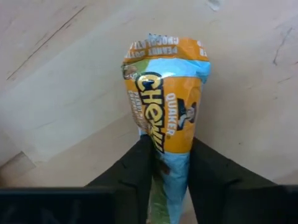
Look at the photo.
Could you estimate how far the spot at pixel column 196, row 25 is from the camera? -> approximately 88 millimetres
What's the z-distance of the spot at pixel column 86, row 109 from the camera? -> approximately 108 millimetres
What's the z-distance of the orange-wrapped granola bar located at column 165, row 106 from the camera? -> approximately 77 millimetres
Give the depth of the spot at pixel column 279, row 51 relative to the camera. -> approximately 87 millimetres
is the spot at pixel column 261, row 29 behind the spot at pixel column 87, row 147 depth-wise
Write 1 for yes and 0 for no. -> 0
